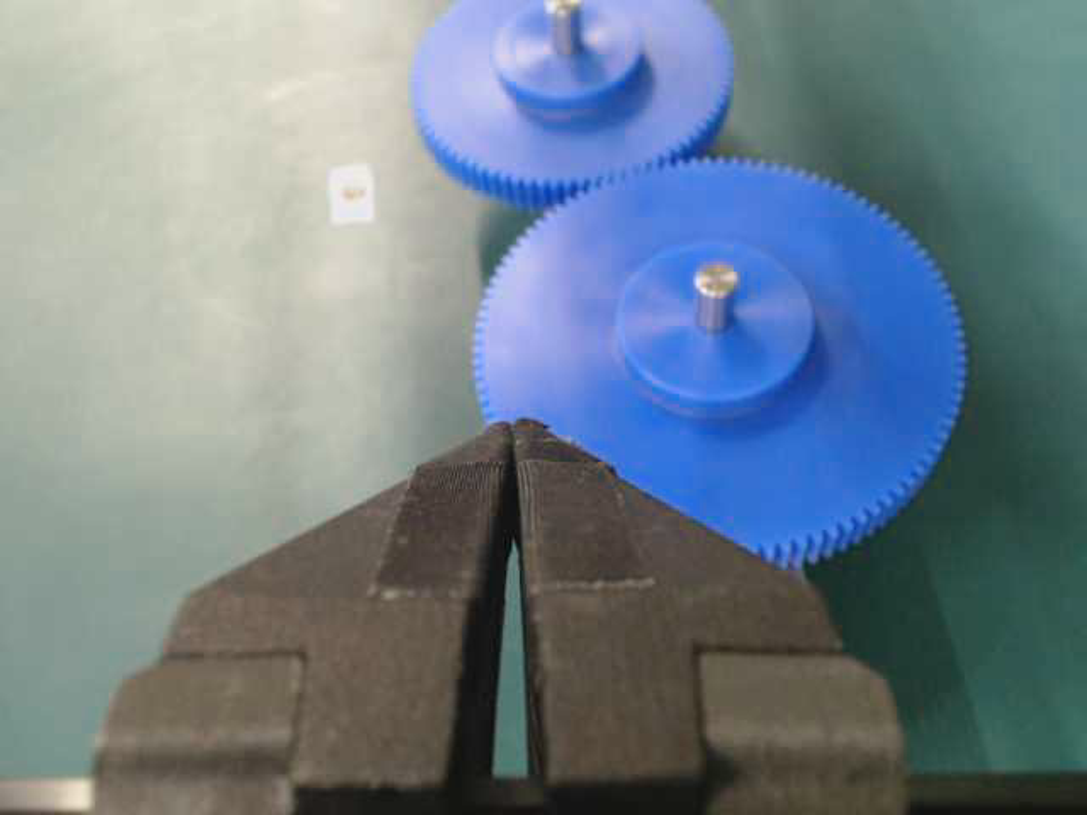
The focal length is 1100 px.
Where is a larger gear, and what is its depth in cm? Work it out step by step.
Location: (790, 425)
Endpoints: (524, 234), (943, 442)
Size in pixels = √((943 - 524)² + (442 - 234)²) = 468 px
True size ≈ 15.0 cm
Distance = focal length · true size / size in pixels = 1100 · 15.0 / 468 = 35.3 cm
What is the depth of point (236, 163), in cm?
48.4
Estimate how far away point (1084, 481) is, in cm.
36.4
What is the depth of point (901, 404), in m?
0.326
